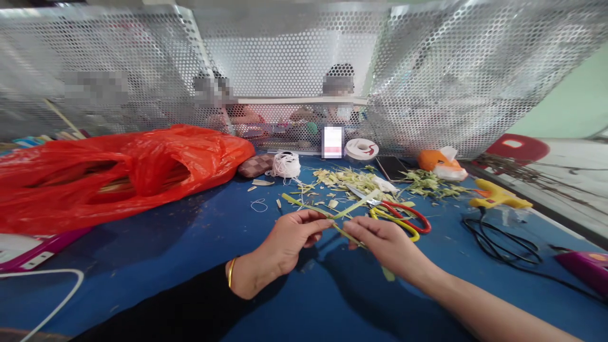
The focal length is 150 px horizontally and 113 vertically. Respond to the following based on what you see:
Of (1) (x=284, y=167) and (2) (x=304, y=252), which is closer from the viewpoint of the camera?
(2) (x=304, y=252)

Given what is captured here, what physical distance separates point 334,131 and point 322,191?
0.327m

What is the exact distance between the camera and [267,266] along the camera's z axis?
0.577ft

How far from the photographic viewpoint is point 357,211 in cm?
34.2

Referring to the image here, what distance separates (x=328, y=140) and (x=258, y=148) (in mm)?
314

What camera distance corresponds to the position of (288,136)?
666mm

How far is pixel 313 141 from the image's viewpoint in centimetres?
63.5

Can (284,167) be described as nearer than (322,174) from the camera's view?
Yes

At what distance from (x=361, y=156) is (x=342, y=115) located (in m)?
0.708

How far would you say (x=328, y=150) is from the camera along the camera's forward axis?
0.558 m

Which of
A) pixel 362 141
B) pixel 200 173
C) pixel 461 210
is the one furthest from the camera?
pixel 362 141

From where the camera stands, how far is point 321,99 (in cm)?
101.7

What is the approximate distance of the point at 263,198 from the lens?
1.235 ft

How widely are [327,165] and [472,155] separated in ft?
1.897

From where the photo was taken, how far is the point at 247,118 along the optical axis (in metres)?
1.064

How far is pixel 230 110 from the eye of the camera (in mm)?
1052

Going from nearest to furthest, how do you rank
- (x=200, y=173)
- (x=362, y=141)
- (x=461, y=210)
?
(x=200, y=173) → (x=461, y=210) → (x=362, y=141)

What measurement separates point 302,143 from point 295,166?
25.1 cm

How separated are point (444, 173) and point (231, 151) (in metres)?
0.601

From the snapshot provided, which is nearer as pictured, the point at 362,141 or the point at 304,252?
the point at 304,252

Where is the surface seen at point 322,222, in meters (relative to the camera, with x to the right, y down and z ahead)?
(0.034, 0.106, 0.227)

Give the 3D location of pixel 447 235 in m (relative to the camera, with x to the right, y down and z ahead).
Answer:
(0.288, 0.169, 0.288)

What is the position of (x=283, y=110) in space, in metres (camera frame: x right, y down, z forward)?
(-0.126, -0.584, 1.076)
